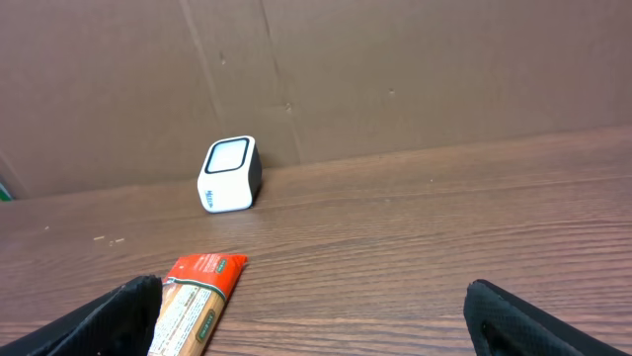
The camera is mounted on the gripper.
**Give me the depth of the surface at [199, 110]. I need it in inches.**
Roughly 25.9 in.

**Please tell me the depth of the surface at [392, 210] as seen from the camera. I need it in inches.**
About 17.8 in.

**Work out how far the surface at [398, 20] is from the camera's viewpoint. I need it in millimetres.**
Somewhere near 525 mm.

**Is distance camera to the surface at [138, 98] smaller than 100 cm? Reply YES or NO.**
YES.

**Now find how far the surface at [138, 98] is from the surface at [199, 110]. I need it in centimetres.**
13.8 cm or so.

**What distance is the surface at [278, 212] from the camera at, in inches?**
It's roughly 20.1 in from the lens.

